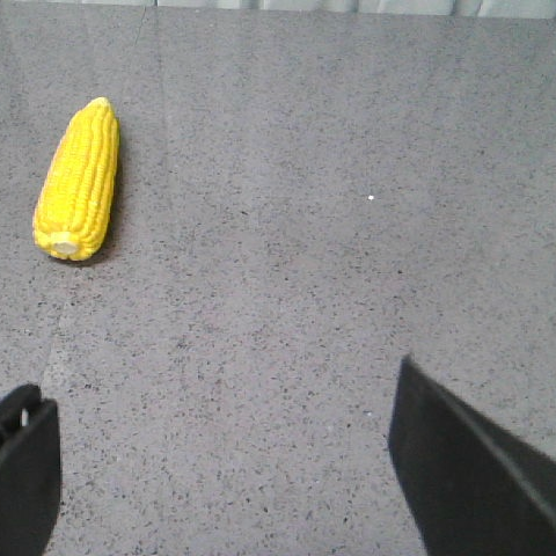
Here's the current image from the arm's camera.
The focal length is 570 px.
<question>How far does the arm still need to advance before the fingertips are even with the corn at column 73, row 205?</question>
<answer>Approximately 284 mm</answer>
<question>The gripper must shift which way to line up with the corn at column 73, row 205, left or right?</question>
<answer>Left</answer>
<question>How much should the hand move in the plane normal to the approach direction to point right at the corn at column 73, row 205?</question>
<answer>100 mm to the left; 29 mm down</answer>
